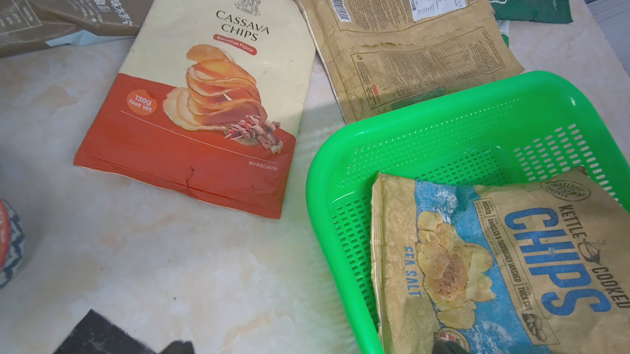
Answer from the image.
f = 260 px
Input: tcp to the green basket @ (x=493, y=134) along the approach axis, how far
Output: Approximately 29.6 centimetres.
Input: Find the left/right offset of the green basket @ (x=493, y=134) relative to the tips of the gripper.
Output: 26.3 centimetres right.
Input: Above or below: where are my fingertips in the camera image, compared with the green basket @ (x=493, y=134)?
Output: Below.
